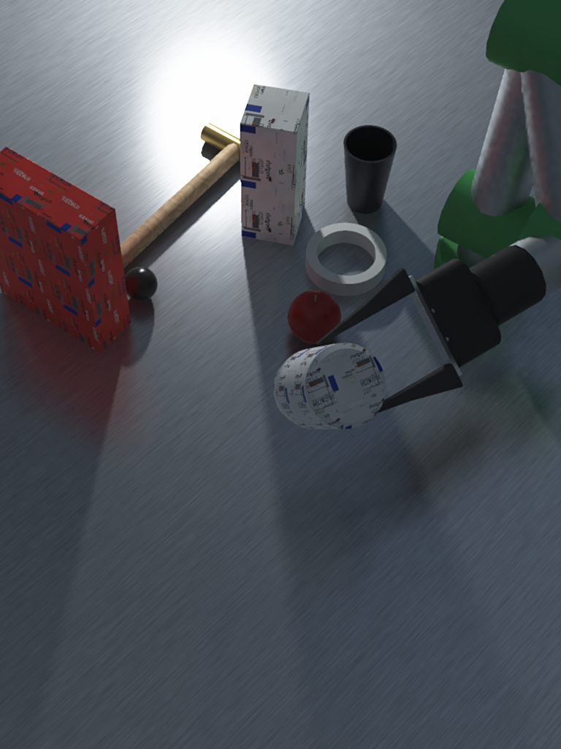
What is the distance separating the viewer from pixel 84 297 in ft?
4.67

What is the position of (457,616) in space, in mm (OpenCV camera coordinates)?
(188, 257, 1310)

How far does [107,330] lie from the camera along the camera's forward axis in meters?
1.49

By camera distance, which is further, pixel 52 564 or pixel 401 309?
pixel 401 309

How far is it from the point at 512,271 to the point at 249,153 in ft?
1.20

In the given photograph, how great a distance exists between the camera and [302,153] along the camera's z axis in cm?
152.2

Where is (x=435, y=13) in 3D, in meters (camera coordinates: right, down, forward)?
(0.237, -0.551, 1.885)

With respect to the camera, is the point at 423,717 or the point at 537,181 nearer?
the point at 423,717

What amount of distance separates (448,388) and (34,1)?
98.7 centimetres

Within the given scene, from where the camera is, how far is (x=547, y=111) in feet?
4.34

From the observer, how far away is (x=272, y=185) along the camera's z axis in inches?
60.07

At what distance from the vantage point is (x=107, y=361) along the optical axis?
1497 mm

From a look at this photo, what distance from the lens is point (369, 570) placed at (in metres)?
1.34

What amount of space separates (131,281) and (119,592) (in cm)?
40.0

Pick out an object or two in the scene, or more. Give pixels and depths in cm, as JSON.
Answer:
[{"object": "ball", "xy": [141, 284], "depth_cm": 151.9}, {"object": "hammer", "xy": [186, 192], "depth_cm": 162.7}]

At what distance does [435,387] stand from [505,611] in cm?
25.0

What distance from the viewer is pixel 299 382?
124.1 centimetres

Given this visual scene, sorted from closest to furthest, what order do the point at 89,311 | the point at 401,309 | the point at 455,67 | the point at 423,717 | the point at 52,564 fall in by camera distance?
the point at 423,717 < the point at 52,564 < the point at 89,311 < the point at 401,309 < the point at 455,67
